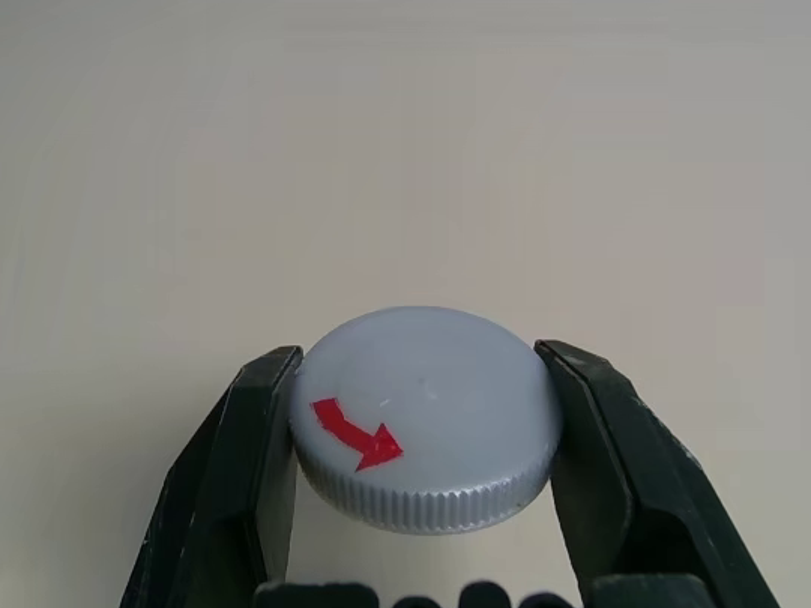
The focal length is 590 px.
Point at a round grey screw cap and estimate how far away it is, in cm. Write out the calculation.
Position in the image: (425, 416)
Endpoints: (290, 421), (559, 421)
Span in the image = 559 - 290 = 269 px
True span ≈ 4.7 cm
Depth = focal length × true span / span in the image = 590 × 4.7 / 269 = 10.3 cm
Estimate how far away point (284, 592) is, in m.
0.063
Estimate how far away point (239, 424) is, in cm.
9.4
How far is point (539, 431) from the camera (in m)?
0.102
